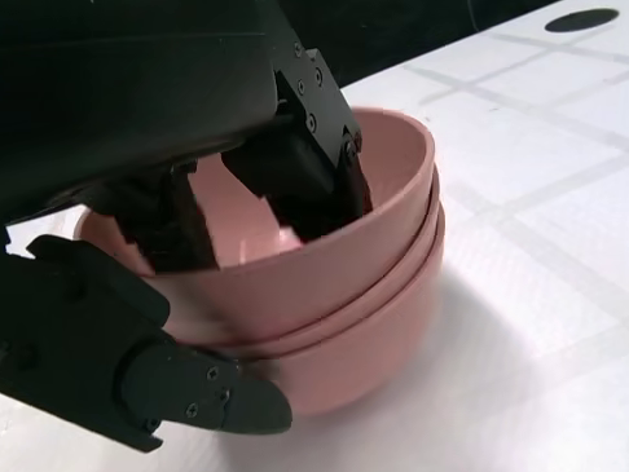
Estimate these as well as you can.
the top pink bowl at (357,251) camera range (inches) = 5.6
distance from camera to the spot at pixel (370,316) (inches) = 6.1
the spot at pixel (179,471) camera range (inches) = 7.3
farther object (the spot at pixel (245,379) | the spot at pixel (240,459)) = spot at pixel (240,459)
